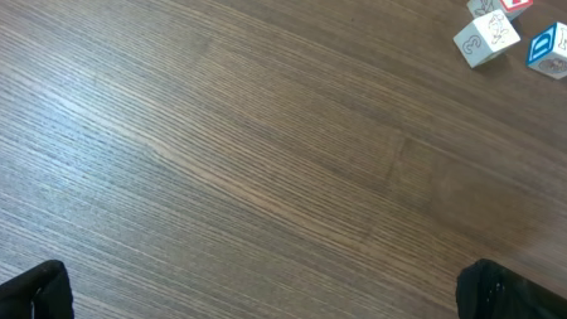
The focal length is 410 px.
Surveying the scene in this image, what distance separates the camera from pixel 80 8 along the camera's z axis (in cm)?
29.2

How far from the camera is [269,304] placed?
267 mm

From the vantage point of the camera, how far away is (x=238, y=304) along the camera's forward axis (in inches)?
10.37

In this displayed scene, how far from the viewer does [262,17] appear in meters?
0.318

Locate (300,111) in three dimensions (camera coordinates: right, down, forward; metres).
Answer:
(0.012, -0.036, 0.303)

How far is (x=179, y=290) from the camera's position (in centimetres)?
25.9

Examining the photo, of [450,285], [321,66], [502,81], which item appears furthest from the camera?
[502,81]

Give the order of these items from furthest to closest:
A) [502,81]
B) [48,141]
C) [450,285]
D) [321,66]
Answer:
[502,81]
[321,66]
[450,285]
[48,141]

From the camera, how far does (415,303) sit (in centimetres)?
28.4

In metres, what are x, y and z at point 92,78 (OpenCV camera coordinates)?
(-0.135, -0.057, 0.281)

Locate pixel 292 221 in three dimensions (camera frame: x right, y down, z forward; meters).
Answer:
(0.006, 0.042, 0.282)

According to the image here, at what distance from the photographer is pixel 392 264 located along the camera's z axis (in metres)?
0.288

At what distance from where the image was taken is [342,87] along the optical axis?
314mm

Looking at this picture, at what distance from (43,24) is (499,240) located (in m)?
0.368

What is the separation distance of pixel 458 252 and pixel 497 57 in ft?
0.563

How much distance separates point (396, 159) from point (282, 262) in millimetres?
113

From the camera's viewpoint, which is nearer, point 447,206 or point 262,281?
point 262,281

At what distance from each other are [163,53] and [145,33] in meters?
0.021

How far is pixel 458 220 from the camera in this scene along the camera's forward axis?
0.305 meters

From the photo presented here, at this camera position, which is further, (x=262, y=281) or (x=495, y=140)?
(x=495, y=140)

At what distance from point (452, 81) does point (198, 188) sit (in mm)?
221

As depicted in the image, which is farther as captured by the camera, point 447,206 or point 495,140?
point 495,140

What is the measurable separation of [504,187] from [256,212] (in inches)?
7.57
